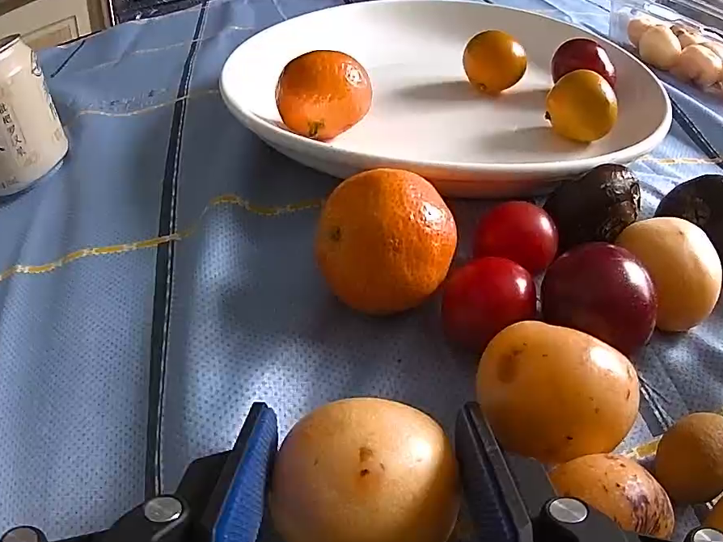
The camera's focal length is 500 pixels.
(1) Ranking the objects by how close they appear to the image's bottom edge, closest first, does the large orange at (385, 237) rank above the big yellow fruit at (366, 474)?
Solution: no
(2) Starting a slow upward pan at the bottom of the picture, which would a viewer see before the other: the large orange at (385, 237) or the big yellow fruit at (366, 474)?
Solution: the big yellow fruit
